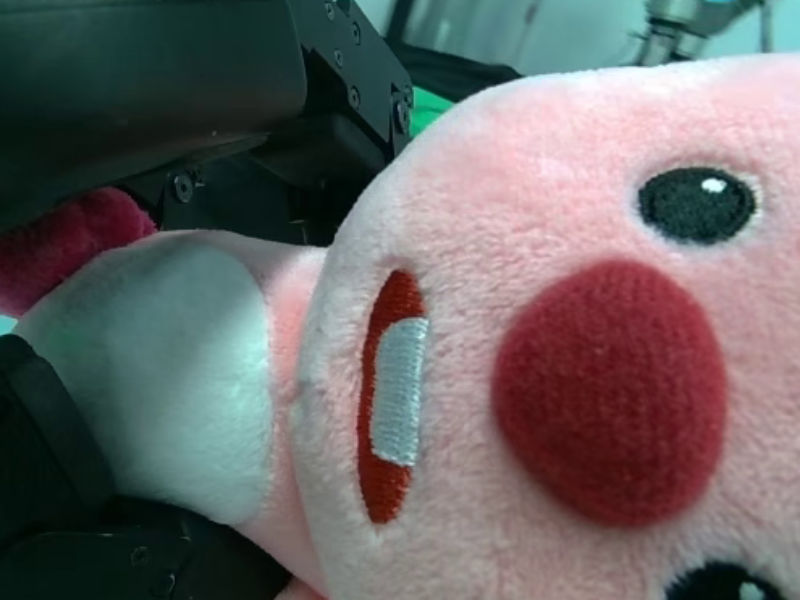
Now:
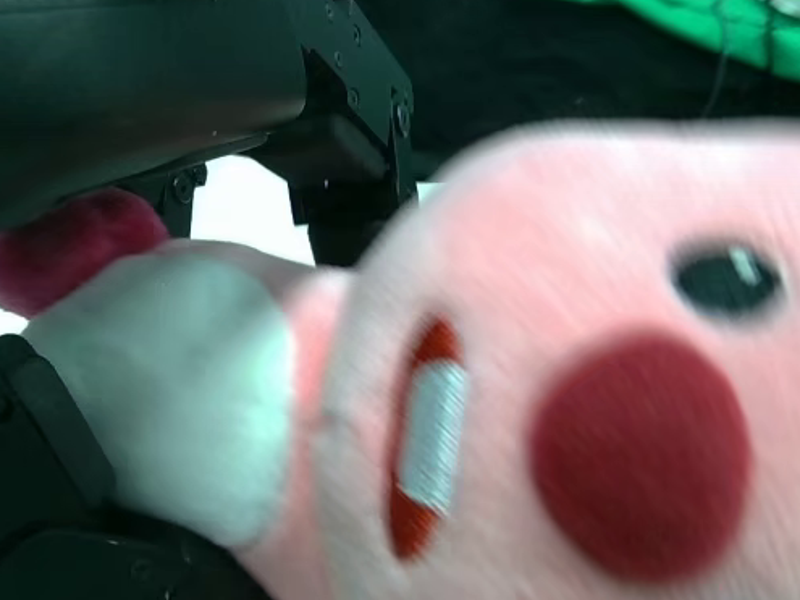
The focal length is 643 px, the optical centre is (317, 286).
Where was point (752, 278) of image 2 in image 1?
moved
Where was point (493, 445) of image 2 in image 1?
moved
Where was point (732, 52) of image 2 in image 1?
hidden
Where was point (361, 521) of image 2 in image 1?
moved
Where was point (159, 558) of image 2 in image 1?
on the gripper
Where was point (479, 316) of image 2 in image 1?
moved
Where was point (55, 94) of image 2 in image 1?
on the gripper
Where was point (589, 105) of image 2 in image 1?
hidden
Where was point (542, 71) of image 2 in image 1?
hidden
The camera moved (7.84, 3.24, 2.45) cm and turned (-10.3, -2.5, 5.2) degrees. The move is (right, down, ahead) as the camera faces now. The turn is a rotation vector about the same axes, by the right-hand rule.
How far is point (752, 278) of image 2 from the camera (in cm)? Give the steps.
Match in image 1: it moved, so can't triangulate
Estimated depth ≈ 5.9 cm
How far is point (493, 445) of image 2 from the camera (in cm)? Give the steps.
Match in image 1: it moved, so can't triangulate
Estimated depth ≈ 6.4 cm
